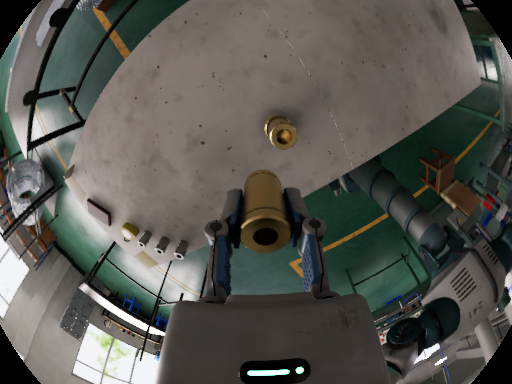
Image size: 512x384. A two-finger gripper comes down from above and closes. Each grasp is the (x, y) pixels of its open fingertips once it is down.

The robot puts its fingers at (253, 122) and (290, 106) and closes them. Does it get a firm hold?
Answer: No

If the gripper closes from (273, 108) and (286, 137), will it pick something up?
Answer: No

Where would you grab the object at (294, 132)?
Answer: [[266, 143], [296, 122]]

